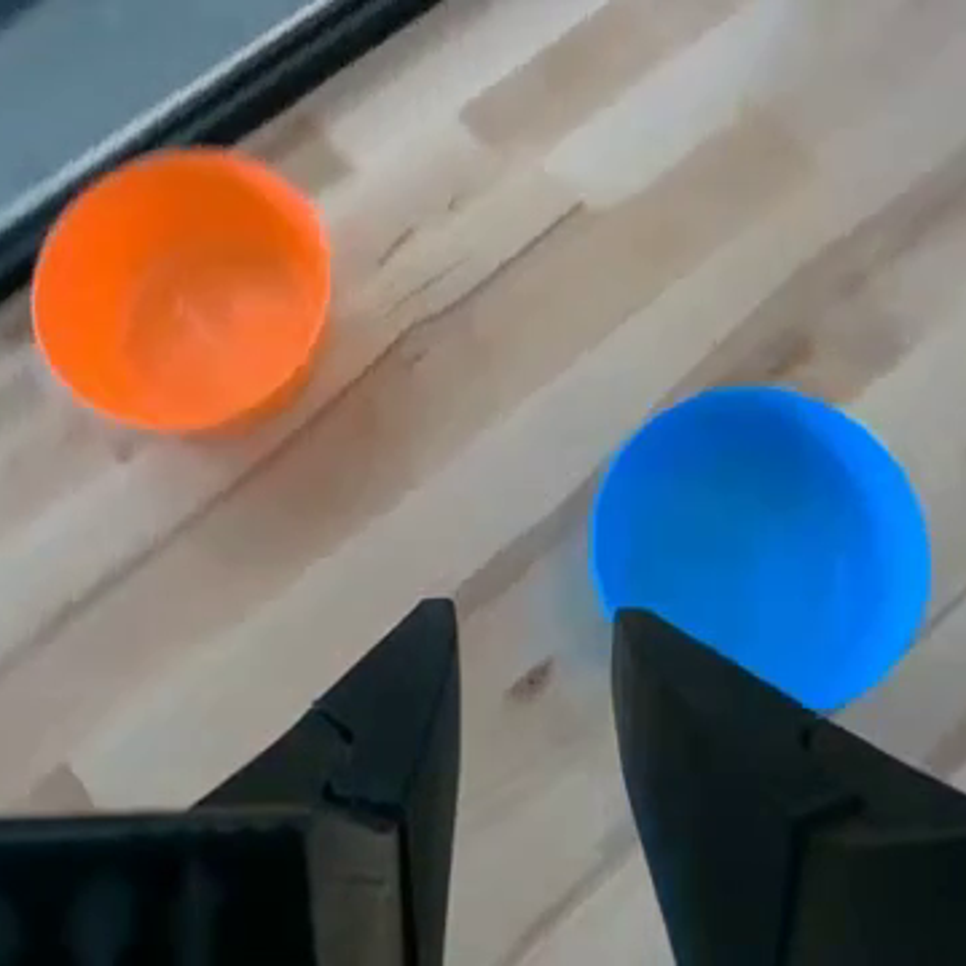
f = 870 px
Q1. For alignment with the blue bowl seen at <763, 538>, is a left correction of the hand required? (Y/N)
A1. N

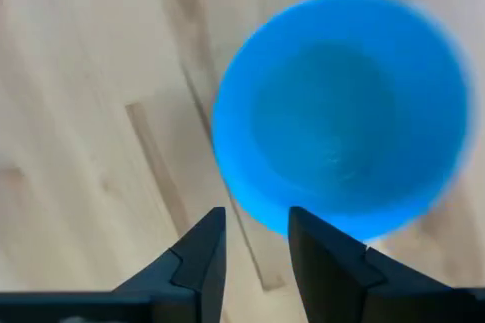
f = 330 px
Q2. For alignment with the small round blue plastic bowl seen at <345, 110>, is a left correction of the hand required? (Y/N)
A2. N

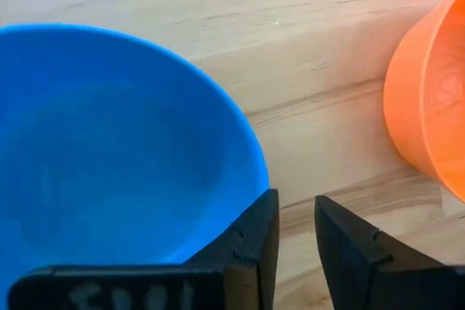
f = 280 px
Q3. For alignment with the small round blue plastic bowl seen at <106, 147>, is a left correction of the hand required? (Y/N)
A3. Y

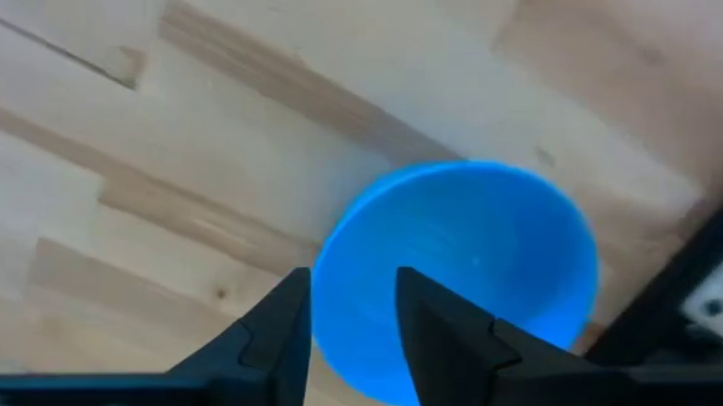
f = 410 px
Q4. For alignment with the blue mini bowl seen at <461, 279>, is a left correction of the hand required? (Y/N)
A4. N

